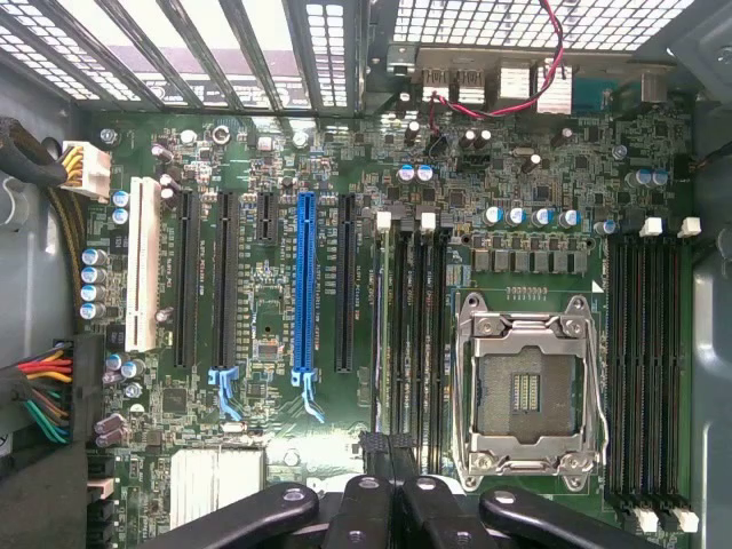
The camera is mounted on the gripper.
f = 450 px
Q1. checking depth order, pixel (182, 390) or pixel (408, 461) nearer the camera?
A1. Pixel (408, 461).

Q2. What's the length of the vector from pixel (182, 390) to pixel (93, 24)?
A2. 16.6 cm.

Q3. How far off is pixel (246, 48) from whoever took this picture?
A3. 17.4 cm.

Q4. Depth order question: does pixel (219, 312) come after pixel (93, 24) going away from the camera?
A4. Yes.

